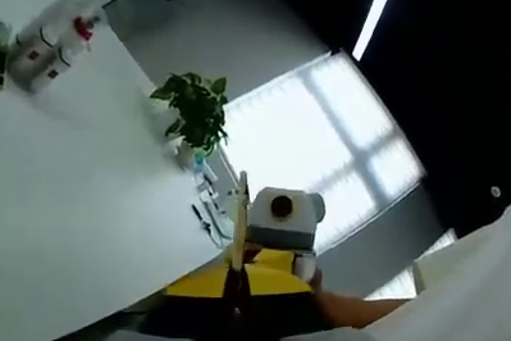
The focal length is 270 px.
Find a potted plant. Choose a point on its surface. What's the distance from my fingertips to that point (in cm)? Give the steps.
Where the fingertips would meet: at (228, 248), depth ≈ 12.4 cm
Potted plant: at (196, 98), depth ≈ 109.5 cm
Ahead = object depth - fingertip depth = 109.5 - 12.4 = 97.1 cm
Right of the fingertips ≈ -15.1 cm
Down from the fingertips ≈ -24.0 cm
Total distance = sqrt(ahead^2 + right^2 + down^2) = sqrt(97.1^2 + (-15.1)^2 + (-24.0)^2) = 101.2 cm
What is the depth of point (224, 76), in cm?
283.0
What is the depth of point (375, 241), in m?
2.223
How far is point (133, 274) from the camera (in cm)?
37.8
